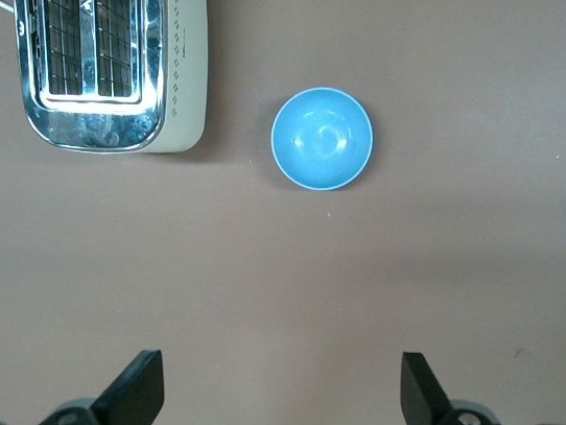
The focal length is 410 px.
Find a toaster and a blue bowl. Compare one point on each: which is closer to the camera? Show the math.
Toaster: pixel (105, 53), depth: about 41.5 cm
Blue bowl: pixel (322, 137), depth: about 57.6 cm
Depths: 41.5 < 57.6
Closer: toaster
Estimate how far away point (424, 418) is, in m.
0.118
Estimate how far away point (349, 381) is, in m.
0.641
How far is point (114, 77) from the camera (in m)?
0.419
